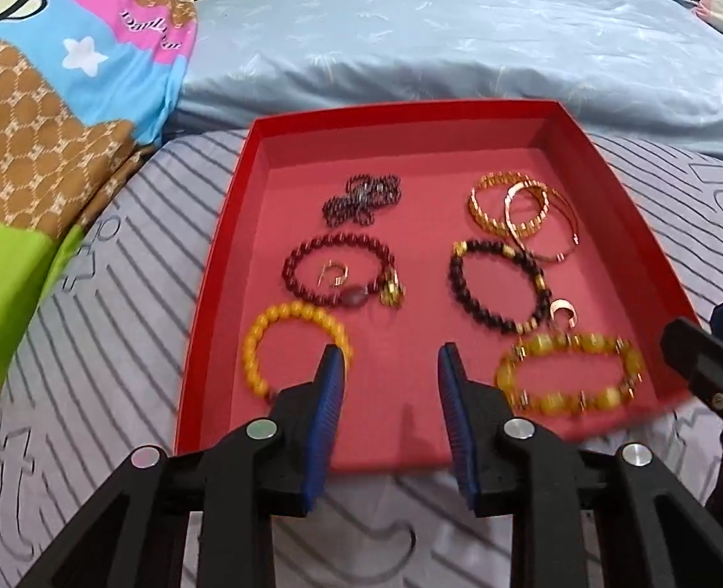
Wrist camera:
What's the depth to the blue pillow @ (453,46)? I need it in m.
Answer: Close to 0.351 meters.
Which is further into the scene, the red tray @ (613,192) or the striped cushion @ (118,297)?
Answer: That's the striped cushion.
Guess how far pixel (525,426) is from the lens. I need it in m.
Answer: Close to 0.077 meters.
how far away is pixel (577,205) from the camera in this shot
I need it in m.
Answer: I'd say 0.250 meters.
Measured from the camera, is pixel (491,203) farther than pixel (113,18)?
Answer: nope
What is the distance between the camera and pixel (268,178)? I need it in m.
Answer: It's about 0.298 meters away.
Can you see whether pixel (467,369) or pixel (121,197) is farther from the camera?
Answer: I think pixel (121,197).
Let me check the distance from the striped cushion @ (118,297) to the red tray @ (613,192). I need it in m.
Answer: 0.341 meters or so.
